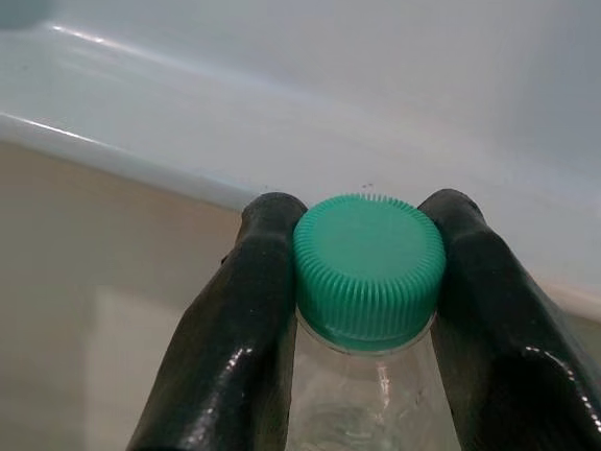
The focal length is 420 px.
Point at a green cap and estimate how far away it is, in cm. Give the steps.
Location: (369, 255)
Edge pixels: (369, 195), (369, 350)
Size in the image = 350 - 195 = 155 px
Actual size ≈ 3.1 cm
Distance = focal length * actual size / size in the image = 420 * 3.1 / 155 = 8.4 cm
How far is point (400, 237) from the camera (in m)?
0.08
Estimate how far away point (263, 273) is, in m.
0.07
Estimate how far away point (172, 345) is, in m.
0.06
